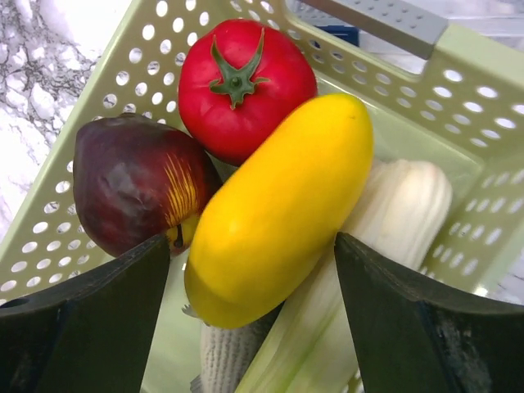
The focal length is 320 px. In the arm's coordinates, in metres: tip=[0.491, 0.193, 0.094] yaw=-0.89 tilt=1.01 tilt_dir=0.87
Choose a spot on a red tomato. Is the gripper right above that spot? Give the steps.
Red tomato: pixel (237, 93)
Going straight down, the gripper lands at: (251, 240)
Offset right in the picture ≈ -0.004 m
Offset up in the picture ≈ 0.069 m
Picture right, in the arm's axes = (cos(yaw), sin(yaw)) = (cos(-0.89), sin(-0.89)) = (0.629, -0.777)
Picture up, in the arm's axes = (-sin(yaw), cos(yaw)) = (0.777, 0.629)
Move = offset right × picture right + offset up × picture up = -0.004 × (0.629, -0.777) + 0.069 × (0.777, 0.629) = (0.051, 0.047) m
Target = tip + move = (0.491, 0.193) + (0.051, 0.047) = (0.542, 0.240) m
Length of the move = √(0.051² + 0.047²) = 0.069 m
Lined up (within 0.02 m)? 0.069 ≥ 0.02, so no
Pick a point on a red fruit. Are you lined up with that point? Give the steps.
Red fruit: pixel (146, 180)
Going straight down, the gripper lands at: (251, 240)
Offset right in the picture ≈ -0.044 m
Offset up in the picture ≈ 0.028 m
Picture right, in the arm's axes = (cos(yaw), sin(yaw)) = (cos(-0.89), sin(-0.89)) = (0.629, -0.777)
Picture up, in the arm's axes = (-sin(yaw), cos(yaw)) = (0.777, 0.629)
Move = offset right × picture right + offset up × picture up = -0.044 × (0.629, -0.777) + 0.028 × (0.777, 0.629) = (-0.006, 0.052) m
Target = tip + move = (0.491, 0.193) + (-0.006, 0.052) = (0.485, 0.245) m
Length of the move = √((-0.006)² + 0.052²) = 0.052 m
Lined up (within 0.02 m)? 0.052 ≥ 0.02, so no
